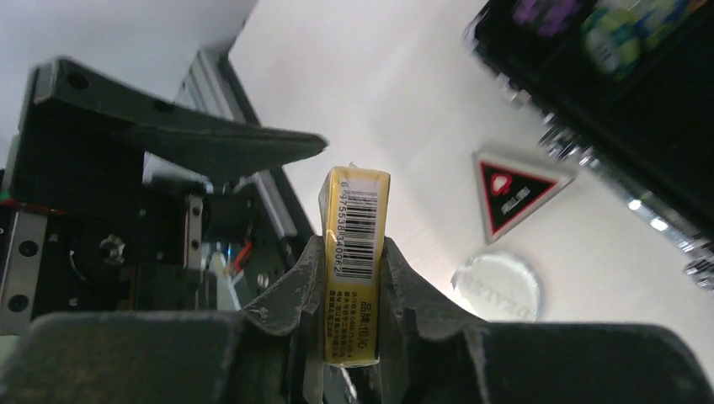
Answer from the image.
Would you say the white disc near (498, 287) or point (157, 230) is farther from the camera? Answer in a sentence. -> Between the white disc near (498, 287) and point (157, 230), the one lying at greater depth is the white disc near (498, 287).
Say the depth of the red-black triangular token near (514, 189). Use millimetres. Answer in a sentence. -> The estimated depth of the red-black triangular token near (514, 189) from the camera is 252 mm.
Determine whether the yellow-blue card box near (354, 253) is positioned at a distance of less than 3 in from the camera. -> Nope.
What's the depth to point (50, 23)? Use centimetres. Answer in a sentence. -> The z-distance from the camera to point (50, 23) is 46.2 cm.
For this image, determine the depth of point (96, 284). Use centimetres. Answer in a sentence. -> The distance from the camera to point (96, 284) is 15.8 cm.
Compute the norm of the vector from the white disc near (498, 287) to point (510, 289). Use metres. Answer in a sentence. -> In the real scene, the white disc near (498, 287) and point (510, 289) are separated by 0.009 m, point to point.
